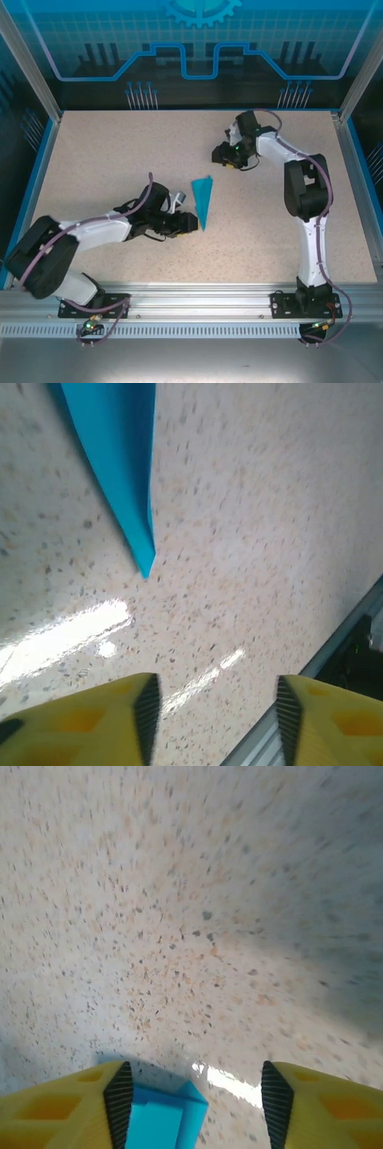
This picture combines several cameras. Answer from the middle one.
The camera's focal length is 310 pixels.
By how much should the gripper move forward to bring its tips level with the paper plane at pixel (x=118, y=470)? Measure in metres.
About 0.064 m.
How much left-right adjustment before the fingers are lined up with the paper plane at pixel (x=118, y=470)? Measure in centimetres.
Roughly 4.1 cm to the left for the paper plane at pixel (x=118, y=470).
